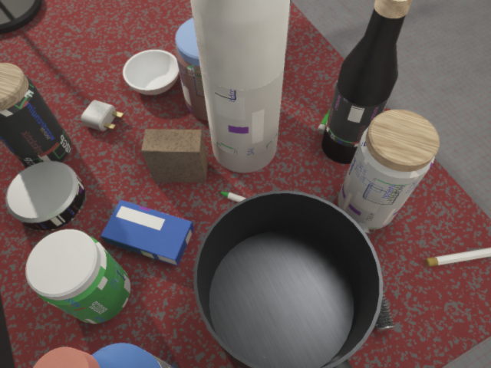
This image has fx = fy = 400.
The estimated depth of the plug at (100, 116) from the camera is 54.5 cm.
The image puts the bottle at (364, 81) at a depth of 40.3 cm.
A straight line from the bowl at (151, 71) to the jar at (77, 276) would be 37.0 cm long.
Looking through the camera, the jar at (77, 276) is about 34.3 cm away.
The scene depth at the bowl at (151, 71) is 61.2 cm.
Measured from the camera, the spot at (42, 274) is 34.5 cm away.
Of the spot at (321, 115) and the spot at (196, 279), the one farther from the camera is the spot at (321, 115).
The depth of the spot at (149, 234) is 45.8 cm.
